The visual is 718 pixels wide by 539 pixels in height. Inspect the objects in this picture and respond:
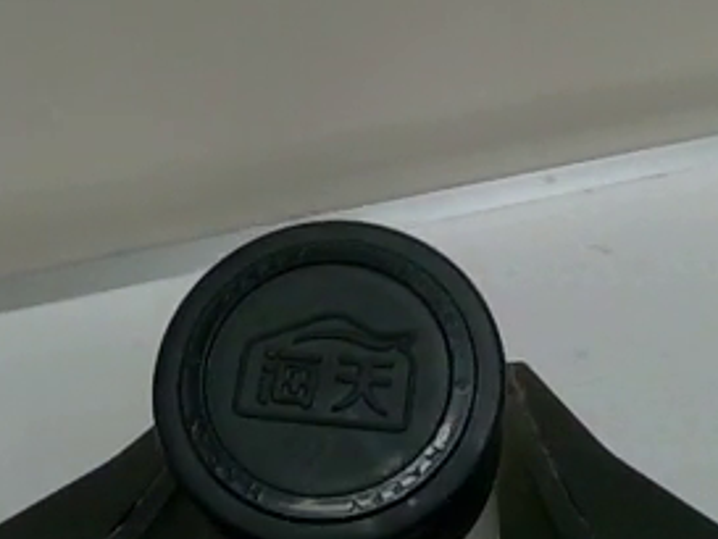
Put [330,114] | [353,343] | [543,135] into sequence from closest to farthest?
[353,343] < [330,114] < [543,135]

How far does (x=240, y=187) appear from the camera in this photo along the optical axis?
1.693 feet

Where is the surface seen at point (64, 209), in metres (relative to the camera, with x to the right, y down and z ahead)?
(-0.142, -0.029, 0.509)

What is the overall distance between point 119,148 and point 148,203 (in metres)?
0.045

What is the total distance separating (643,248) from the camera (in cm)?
48.7

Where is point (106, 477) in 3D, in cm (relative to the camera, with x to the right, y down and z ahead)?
(-2.5, 2.0, 10.2)

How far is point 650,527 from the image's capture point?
0.085m

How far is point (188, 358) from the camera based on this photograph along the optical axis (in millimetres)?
112

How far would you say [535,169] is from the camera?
529mm

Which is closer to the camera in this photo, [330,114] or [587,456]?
[587,456]

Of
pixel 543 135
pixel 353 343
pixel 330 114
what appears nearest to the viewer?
pixel 353 343

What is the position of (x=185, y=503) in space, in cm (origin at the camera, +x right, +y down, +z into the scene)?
(-1.6, 2.2, 10.0)

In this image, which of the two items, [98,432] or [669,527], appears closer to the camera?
[669,527]

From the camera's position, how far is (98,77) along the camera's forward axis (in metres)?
0.436

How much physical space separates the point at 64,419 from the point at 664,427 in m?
0.268

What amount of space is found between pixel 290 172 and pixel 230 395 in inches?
16.10

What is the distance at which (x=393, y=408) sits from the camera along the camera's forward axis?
10.7cm

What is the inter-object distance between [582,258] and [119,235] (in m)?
0.234

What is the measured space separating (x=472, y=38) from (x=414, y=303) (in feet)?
1.166

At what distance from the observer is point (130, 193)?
507 millimetres

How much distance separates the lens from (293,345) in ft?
0.364

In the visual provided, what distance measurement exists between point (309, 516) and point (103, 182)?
415mm

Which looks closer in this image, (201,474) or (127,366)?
(201,474)
